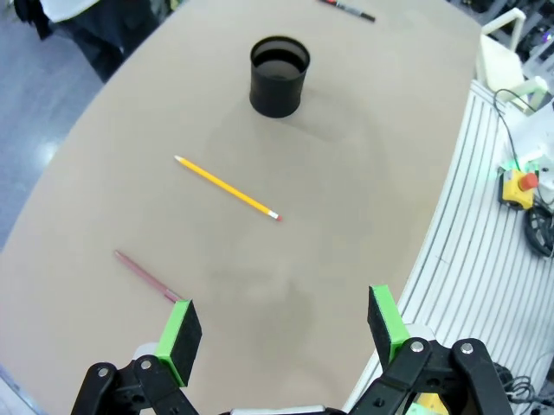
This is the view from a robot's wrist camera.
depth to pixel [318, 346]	408 mm
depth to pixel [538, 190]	621 mm
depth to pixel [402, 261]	444 mm
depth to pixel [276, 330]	410 mm
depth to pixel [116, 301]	401 mm
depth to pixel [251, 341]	404 mm
